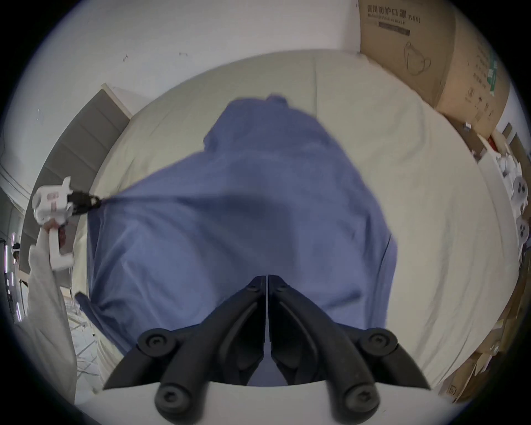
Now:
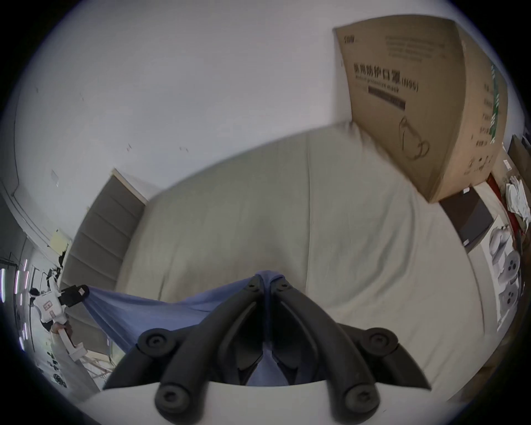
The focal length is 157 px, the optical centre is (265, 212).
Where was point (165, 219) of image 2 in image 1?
[150, 116]
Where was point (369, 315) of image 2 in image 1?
[399, 163]
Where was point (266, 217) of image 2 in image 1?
[266, 83]
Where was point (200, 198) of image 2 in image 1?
[193, 89]
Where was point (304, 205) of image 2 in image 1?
[308, 77]
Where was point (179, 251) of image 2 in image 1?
[159, 129]
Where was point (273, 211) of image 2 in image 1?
[274, 80]
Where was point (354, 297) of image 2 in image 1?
[376, 139]
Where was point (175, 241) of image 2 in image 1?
[157, 124]
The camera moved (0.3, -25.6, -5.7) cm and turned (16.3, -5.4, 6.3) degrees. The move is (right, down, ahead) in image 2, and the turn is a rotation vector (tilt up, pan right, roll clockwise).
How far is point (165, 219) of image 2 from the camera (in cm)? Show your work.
Match in image 1: (150, 116)
Lens distortion: too large to triangulate
Estimated depth ≈ 70.7 cm
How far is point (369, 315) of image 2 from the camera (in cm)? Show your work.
Match in image 1: (399, 163)
Lens distortion: too large to triangulate
Estimated depth ≈ 22.6 cm
